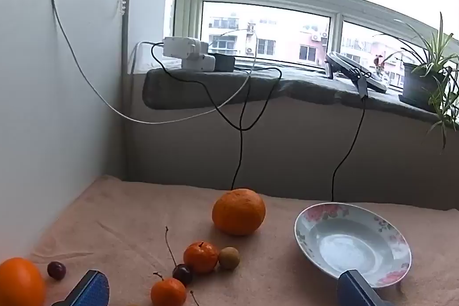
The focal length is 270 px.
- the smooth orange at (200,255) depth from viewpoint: 30.7 cm
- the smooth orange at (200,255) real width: 3.9 cm
